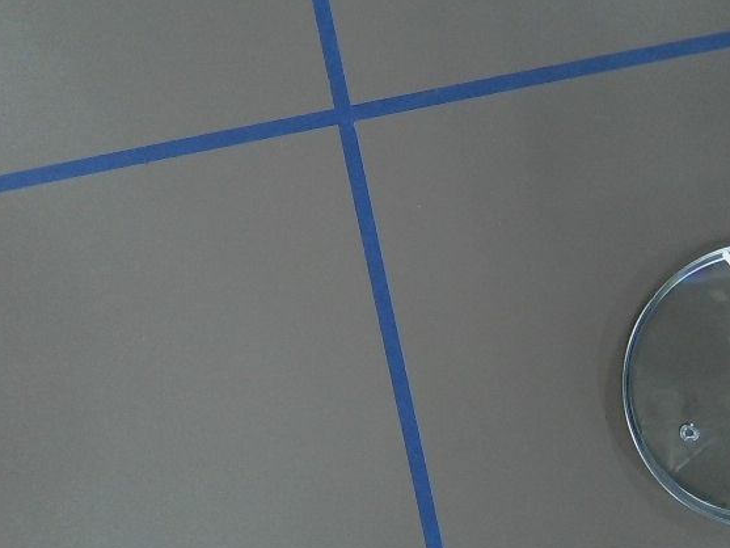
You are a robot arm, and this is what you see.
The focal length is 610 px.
What is the distance between pixel (423, 46) and pixel (380, 3), measured point to point, in millimetres? A rough figure will do. Answer in a sentence.
The straight-line distance between pixel (423, 46) and pixel (380, 3) is 38 millimetres.
distance from camera to pixel (260, 71), in millimetres? A rough figure will do. Answer in a sentence.
Judging by eye, pixel (260, 71) is 379 millimetres from the camera.
Can you tell how far pixel (0, 504) is from the camera, in millimetres? A rough figure will do. Answer in a sentence.
In this image, the depth of pixel (0, 504) is roughly 374 millimetres.
distance camera pixel (380, 3)
In millimetres, please. A rough figure will do. Answer in a sentence.
The estimated depth of pixel (380, 3) from the camera is 379 millimetres.
Tell me the distance from the viewpoint to pixel (100, 248). In millimetres, please. A rough figure will do. Answer in a sentence.
In this image, the depth of pixel (100, 248) is roughly 377 millimetres.
What's the distance to pixel (535, 535) from the camera position, in millimetres? A rough figure will do. Answer in a sentence.
Judging by eye, pixel (535, 535) is 372 millimetres from the camera.
